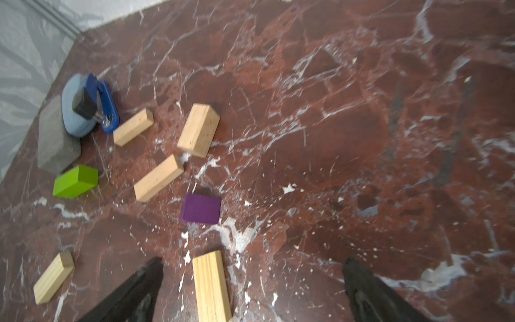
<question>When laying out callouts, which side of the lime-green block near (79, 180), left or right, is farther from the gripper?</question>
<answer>left</answer>
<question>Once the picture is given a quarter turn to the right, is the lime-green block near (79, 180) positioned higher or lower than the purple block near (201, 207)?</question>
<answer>higher</answer>
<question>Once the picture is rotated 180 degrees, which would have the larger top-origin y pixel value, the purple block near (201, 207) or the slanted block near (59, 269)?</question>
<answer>the purple block</answer>
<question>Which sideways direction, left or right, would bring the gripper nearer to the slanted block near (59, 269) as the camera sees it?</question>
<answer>left</answer>
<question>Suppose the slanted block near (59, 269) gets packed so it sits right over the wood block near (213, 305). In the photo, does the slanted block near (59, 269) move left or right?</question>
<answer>right</answer>
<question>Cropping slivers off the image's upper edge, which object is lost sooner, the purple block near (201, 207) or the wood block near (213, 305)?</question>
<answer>the purple block</answer>
